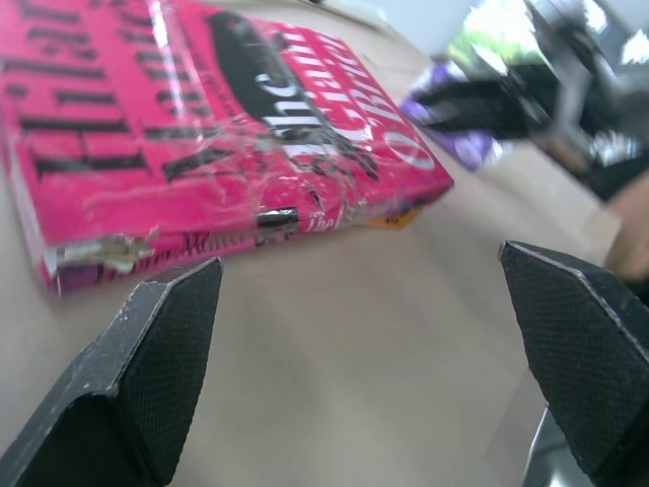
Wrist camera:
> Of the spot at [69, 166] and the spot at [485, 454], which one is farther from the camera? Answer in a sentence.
The spot at [485, 454] lies farther out.
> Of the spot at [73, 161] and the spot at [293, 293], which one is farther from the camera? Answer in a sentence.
The spot at [293, 293] lies farther out.
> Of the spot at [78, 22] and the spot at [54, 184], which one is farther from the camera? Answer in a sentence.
The spot at [78, 22] lies farther out.
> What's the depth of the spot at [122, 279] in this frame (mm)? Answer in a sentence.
The depth is 142 millimeters.
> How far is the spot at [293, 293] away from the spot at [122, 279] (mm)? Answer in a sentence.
I get 73 millimeters.
